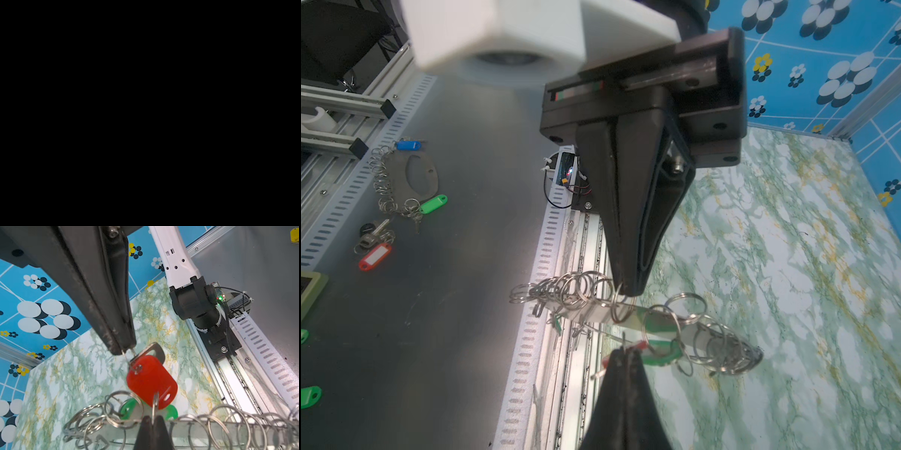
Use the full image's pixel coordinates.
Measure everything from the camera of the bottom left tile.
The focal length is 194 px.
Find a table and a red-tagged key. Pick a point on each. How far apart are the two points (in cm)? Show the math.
Table: pixel (54, 393), depth ≈ 68.3 cm
Red-tagged key: pixel (151, 383), depth ≈ 10.7 cm
Gap in the image plane ≈ 41.1 cm
Depth gap = 68.3 - 10.7 = 57.6 cm
Distance = √(gap in the image plane² + depth gap²) = √(41.1² + 57.6²) = 70.8 cm
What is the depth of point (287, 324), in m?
0.394
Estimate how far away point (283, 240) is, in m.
0.501
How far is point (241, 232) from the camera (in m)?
0.601
